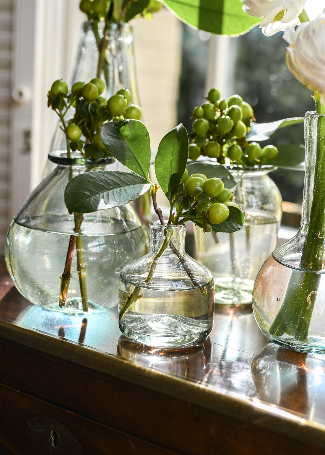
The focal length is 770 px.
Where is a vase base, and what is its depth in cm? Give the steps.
Location: (165, 330)
Edge pixels: (119, 328), (211, 331)
Size in pixels = √((211 − 119)² + (331 − 328)²) = 92 px
True size ≈ 6.2 cm
Depth = focal length × true size ÷ size in pixels = 770 × 6.2 ÷ 92 = 51.9 cm
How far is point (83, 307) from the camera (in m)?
0.569
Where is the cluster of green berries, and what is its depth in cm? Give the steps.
Location: (89, 113)
Edge pixels: (48, 101), (139, 119)
Size in pixels = √((139 − 48)² + (119 − 101)²) = 93 px
True size ≈ 6.8 cm
Depth = focal length × true size ÷ size in pixels = 770 × 6.8 ÷ 93 = 56.3 cm
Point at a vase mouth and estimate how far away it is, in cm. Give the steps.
Location: (77, 159)
Edge pixels: (47, 156), (113, 162)
Size in pixels = √((113 − 47)² + (162 − 156)²) = 66 px
True size ≈ 4.9 cm
Depth = focal length × true size ÷ size in pixels = 770 × 4.9 ÷ 66 = 57.2 cm
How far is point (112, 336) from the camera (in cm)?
54.2
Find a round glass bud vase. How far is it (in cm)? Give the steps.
Location: (72, 245)
Edge pixels: (72, 153), (73, 313)
Size in pixels = √((73 − 72)² + (313 − 153)²) = 160 px
True size ≈ 11.8 cm
Depth = focal length × true size ÷ size in pixels = 770 × 11.8 ÷ 160 = 56.8 cm
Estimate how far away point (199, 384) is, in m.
0.481
